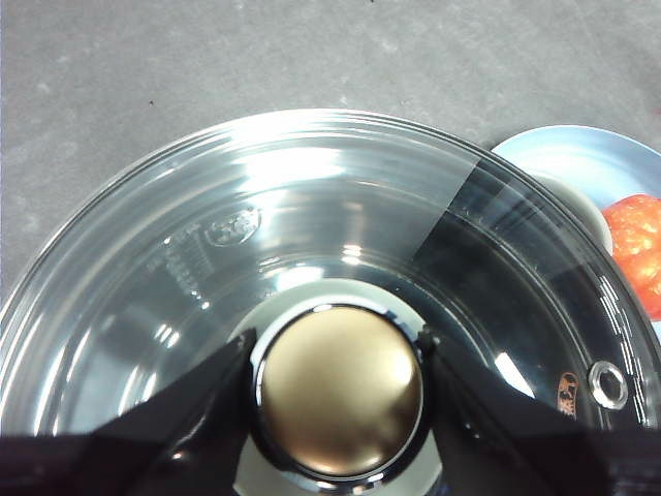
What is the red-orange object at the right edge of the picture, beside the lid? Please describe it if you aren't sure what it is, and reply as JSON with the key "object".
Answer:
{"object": "a shiny, rounded red-orange item that looks like a tomato or other fruit or vegetable"}
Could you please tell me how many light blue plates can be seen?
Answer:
One plate
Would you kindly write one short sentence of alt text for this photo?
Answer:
A gripper is positioned at the gold-topped knob of a clear lid on a grey surface.
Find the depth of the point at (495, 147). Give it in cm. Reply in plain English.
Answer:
The camera sees the point at (495, 147) at a depth of 36.8 centimeters.
